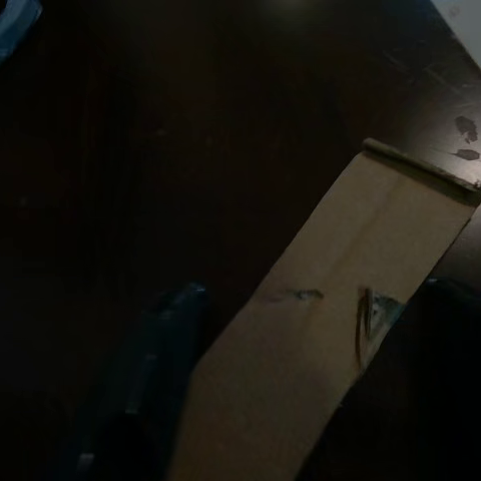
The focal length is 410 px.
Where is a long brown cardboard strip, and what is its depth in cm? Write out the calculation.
Position in the image: (271, 383)
Opposite edges: (256, 292), (365, 365)
Span in pixels = √((365 − 256)² + (365 − 292)²) = 131 px
Physical span ≈ 3.3 cm
Distance = focal length × physical span ÷ span in pixels = 410 × 3.3 ÷ 131 = 10.3 cm
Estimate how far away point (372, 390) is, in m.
0.094
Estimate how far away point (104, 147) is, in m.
0.138
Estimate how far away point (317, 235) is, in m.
0.114
